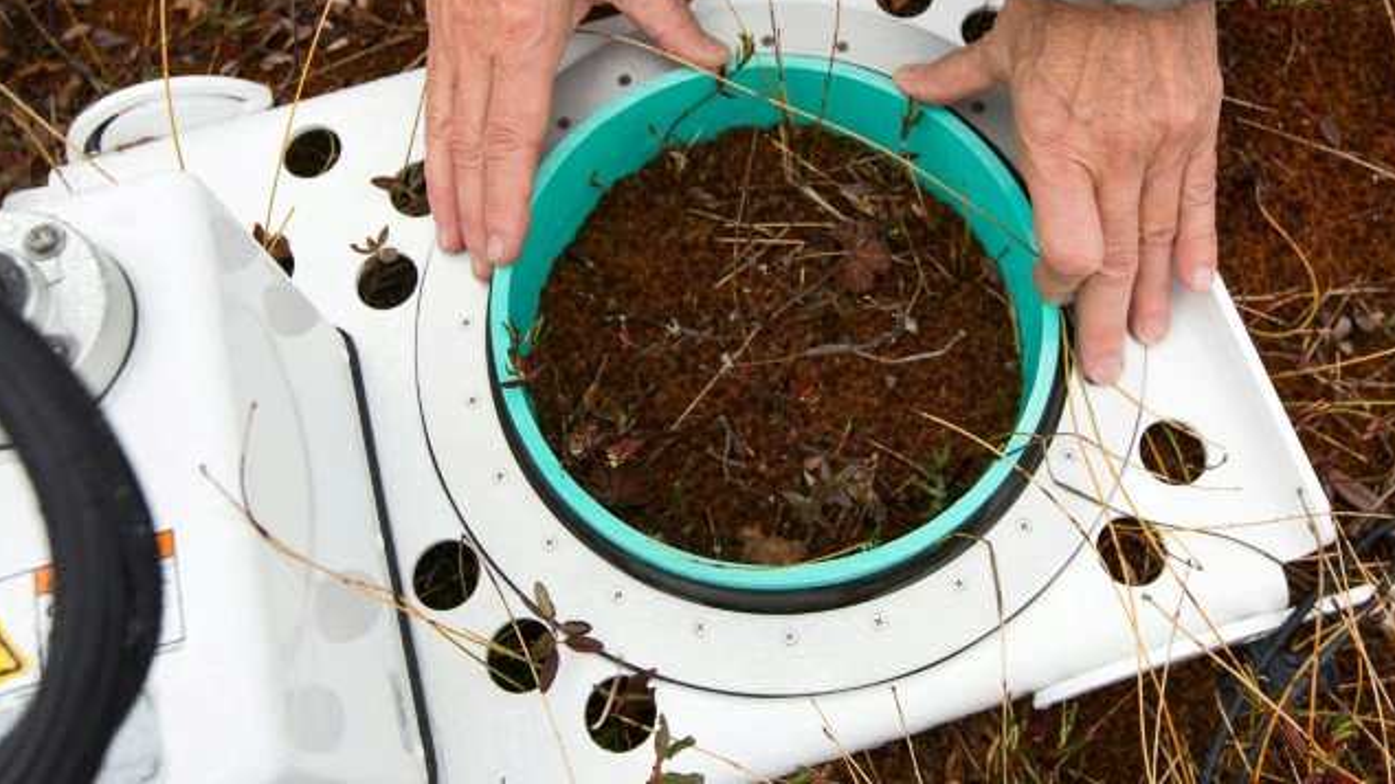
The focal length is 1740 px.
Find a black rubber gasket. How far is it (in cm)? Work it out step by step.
Position in the image: (818, 591)
Edge pixels: (581, 539), (1042, 460)
Size in pixels = sqrt((1042 - 581)**2 + (539 - 460)**2) = 468 px
Physical size ~ 16.4 cm
Depth = focal length * physical size / size in pixels = 1740 * 16.4 / 468 = 61.0 cm
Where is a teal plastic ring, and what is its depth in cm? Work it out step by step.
Position in the image: (765, 108)
Edge pixels: (528, 473), (980, 139)
Size in pixels = sqrt((980 - 528)**2 + (473 - 139)**2) = 562 px
Physical size ~ 21.9 cm
Depth = focal length * physical size / size in pixels = 1740 * 21.9 / 562 = 67.8 cm
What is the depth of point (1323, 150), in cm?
75.4
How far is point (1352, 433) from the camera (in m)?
0.723
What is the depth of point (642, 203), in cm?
72.0
